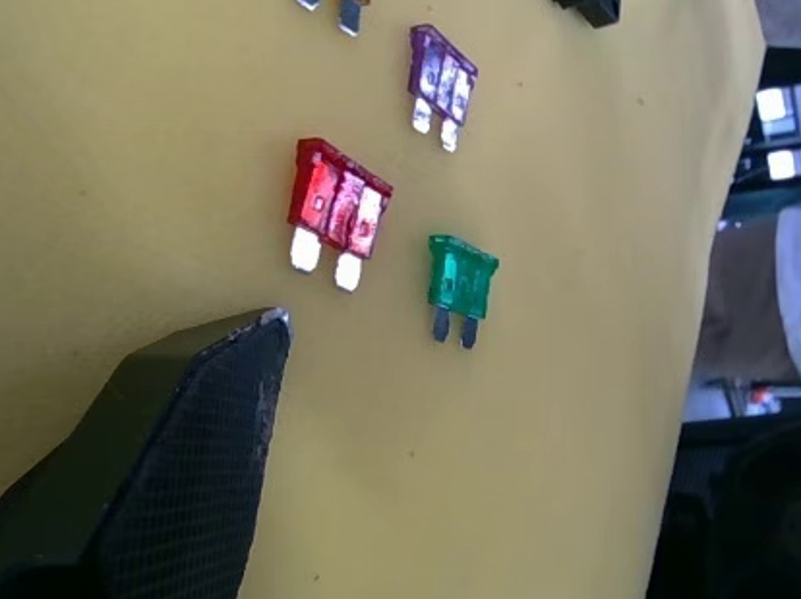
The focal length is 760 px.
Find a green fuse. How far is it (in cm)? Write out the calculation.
Pixel: (465, 271)
Edge pixels: (441, 341), (466, 244)
Size in the image = √((466 - 441)² + (341 - 244)²) = 100 px
Physical size ≈ 1.9 cm
Depth = focal length × physical size / size in the image = 760 × 1.9 / 100 = 14.4 cm
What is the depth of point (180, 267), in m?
0.094
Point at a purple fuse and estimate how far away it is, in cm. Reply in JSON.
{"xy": [444, 74], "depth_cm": 15.0}
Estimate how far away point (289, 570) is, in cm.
9.7
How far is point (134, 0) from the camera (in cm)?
9.2
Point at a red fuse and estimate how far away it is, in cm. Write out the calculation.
Pixel: (341, 199)
Edge pixels: (311, 270), (348, 158)
Size in the image = √((348 - 311)² + (270 - 158)²) = 118 px
Physical size ≈ 1.9 cm
Depth = focal length × physical size / size in the image = 760 × 1.9 / 118 = 12.2 cm
